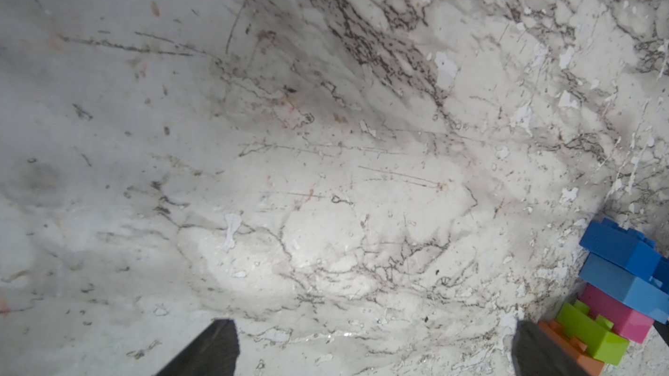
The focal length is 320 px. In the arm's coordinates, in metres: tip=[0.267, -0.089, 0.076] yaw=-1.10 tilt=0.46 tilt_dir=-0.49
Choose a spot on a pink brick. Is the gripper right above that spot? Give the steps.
Pink brick: pixel (618, 318)
Where the gripper would land: (318, 237)
Gap right in the picture ~ 0.198 m
Gap up in the picture ~ -0.079 m
Picture right, in the arm's axes = (cos(yaw), sin(yaw)) = (cos(-1.10), sin(-1.10)) = (0.454, -0.891)
Picture up, in the arm's axes = (-sin(yaw), cos(yaw)) = (0.891, 0.454)
Move = gap right * picture right + gap up * picture up = 0.198 * (0.454, -0.891) + (-0.079) * (0.891, 0.454) = (0.020, -0.212) m
New position = tip + move = (0.267, -0.089) + (0.020, -0.212) = (0.287, -0.301) m
Length of the move = sqrt(0.020**2 + (-0.212)**2) = 0.213 m
Lined up (within 0.02 m)? 0.213 >= 0.02, so no
